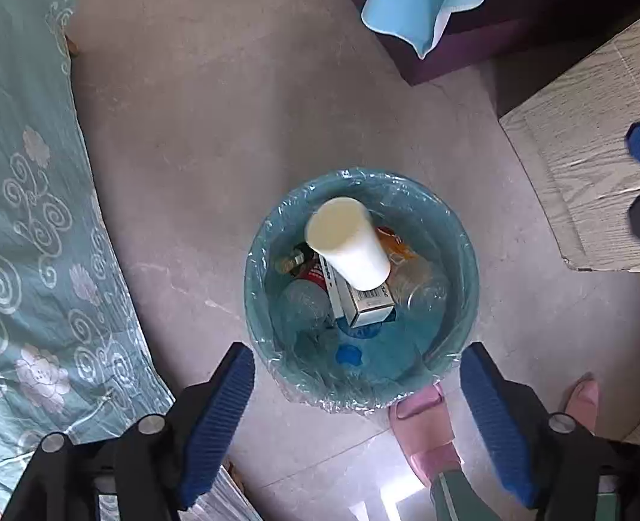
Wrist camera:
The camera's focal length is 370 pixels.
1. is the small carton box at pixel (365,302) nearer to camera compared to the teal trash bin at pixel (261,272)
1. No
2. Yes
1.
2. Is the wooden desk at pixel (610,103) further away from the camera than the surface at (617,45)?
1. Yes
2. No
1.
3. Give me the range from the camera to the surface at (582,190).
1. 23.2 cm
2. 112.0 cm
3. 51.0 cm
3.
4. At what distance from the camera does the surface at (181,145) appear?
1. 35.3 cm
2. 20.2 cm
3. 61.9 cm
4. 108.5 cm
3.
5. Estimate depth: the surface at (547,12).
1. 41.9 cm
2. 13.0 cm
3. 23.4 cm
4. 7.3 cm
1.
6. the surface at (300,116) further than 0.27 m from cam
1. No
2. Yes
2.
